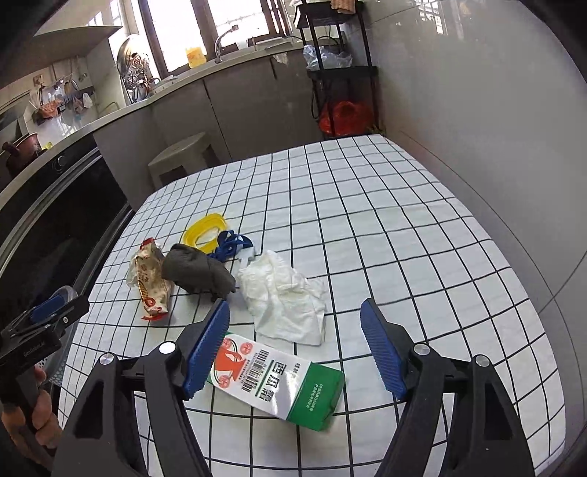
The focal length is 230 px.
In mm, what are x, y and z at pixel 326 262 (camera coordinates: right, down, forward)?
(35, 13, 249)

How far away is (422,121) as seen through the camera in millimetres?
448

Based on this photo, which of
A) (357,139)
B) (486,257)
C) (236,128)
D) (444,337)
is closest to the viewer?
(444,337)

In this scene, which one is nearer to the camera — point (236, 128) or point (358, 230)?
point (358, 230)

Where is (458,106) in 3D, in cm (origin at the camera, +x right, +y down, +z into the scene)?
(32.4, -28.8, 28.9)

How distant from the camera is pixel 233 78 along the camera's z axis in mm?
838

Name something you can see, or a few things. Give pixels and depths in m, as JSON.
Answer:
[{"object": "carton", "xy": [279, 382], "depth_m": 0.144}]

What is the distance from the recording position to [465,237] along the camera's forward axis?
21.9 centimetres

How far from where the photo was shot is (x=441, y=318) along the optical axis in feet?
0.55

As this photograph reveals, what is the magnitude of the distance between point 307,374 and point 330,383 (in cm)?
1.8

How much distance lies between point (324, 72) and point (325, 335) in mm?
780

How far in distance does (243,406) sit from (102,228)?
0.84m

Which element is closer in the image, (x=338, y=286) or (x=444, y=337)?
(x=444, y=337)

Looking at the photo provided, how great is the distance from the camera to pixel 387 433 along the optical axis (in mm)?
115

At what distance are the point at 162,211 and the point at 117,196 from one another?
0.51 metres

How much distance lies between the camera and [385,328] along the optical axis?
84 mm

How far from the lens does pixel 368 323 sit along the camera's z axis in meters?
0.10

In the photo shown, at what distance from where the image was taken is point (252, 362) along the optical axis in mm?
159
